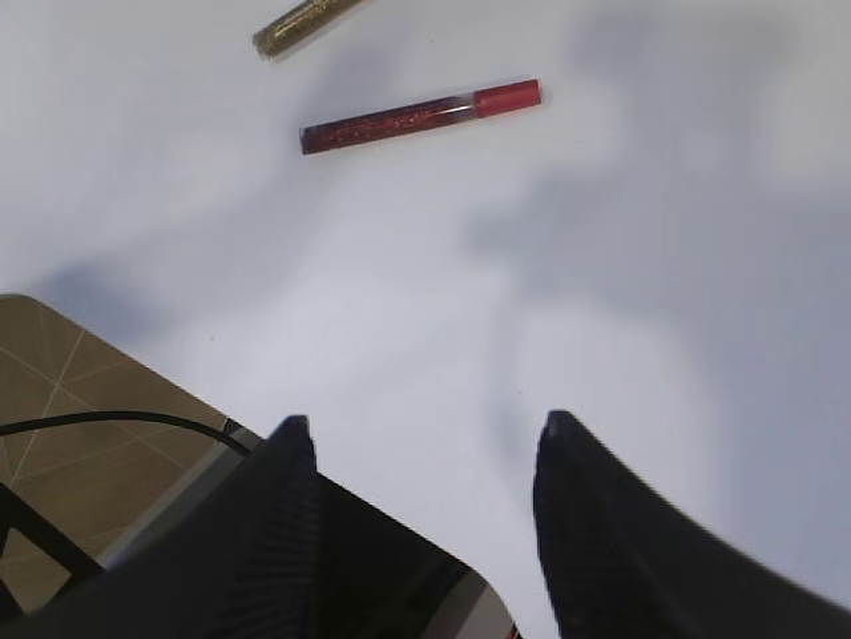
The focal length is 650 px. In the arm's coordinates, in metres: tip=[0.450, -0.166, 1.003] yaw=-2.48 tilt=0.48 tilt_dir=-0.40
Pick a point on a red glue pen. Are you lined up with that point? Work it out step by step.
Red glue pen: pixel (419, 116)
Going straight down, the gripper lands at: (518, 341)
Error right in the picture ≈ -0.052 m
Error up in the picture ≈ 0.118 m
Picture right, in the arm's axes = (cos(yaw), sin(yaw)) = (cos(-2.48), sin(-2.48)) = (-0.789, -0.614)
Picture up, in the arm's axes = (-sin(yaw), cos(yaw)) = (0.614, -0.789)
Move = error right * picture right + error up * picture up = -0.052 * (-0.789, -0.614) + 0.118 * (0.614, -0.789) = (0.113, -0.061) m
Target = tip + move = (0.450, -0.166) + (0.113, -0.061) = (0.563, -0.227) m
Length of the move = sqrt(0.113^2 + (-0.061)^2) = 0.128 m
Lined up (within 0.02 m)? 0.128 >= 0.02, so no
